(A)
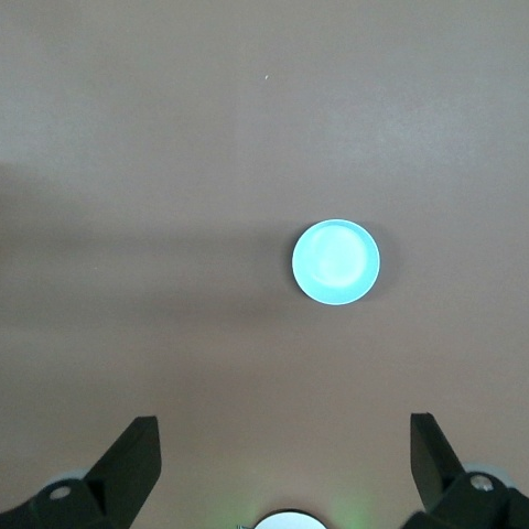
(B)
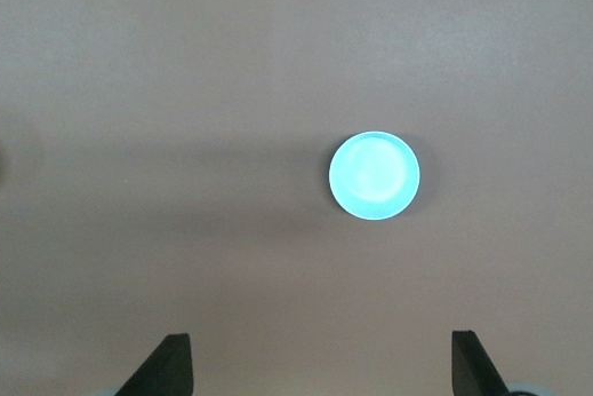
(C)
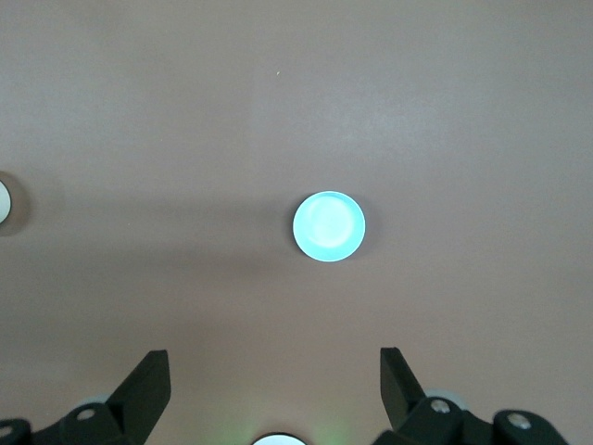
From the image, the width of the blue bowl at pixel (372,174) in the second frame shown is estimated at 0.126 m.
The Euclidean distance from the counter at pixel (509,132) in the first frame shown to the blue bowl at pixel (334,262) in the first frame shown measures 0.301 m.
